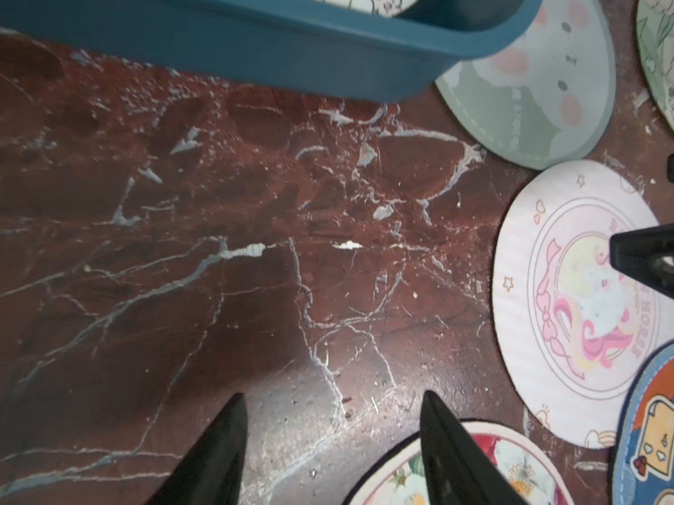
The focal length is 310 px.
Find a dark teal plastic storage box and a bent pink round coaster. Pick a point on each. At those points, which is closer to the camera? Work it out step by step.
Dark teal plastic storage box: pixel (159, 12), depth ~ 9.5 cm
Bent pink round coaster: pixel (581, 322), depth ~ 20.7 cm
Depths: 9.5 < 20.7
Closer to the camera: dark teal plastic storage box
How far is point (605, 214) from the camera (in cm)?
22.4
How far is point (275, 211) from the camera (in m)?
0.155
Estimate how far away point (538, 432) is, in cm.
18.9
